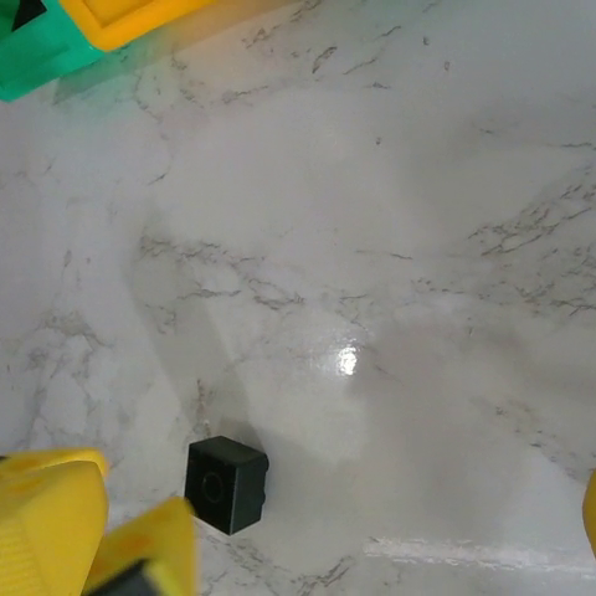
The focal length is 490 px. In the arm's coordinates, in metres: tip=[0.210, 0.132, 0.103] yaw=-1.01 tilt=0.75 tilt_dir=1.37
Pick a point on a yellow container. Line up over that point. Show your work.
Yellow container: at (109, 24)
Where the gripper would land: (493, 419)
Error right in the picture ~ -0.173 m
Error up in the picture ~ 0.182 m
Picture right, in the arm's axes = (cos(yaw), sin(yaw)) = (cos(-1.01), sin(-1.01)) = (0.532, -0.847)
Picture up, in the arm's axes = (-sin(yaw), cos(yaw)) = (0.847, 0.532)
Move = error right * picture right + error up * picture up = -0.173 * (0.532, -0.847) + 0.182 * (0.847, 0.532) = (0.062, 0.243) m
Goal = tip + move = (0.210, 0.132) + (0.062, 0.243) = (0.272, 0.375) m
Distance to move = sqrt(0.062**2 + 0.243**2) = 0.251 m
Lined up to begin with (within 0.02 m)? 0.251 >= 0.02, so no
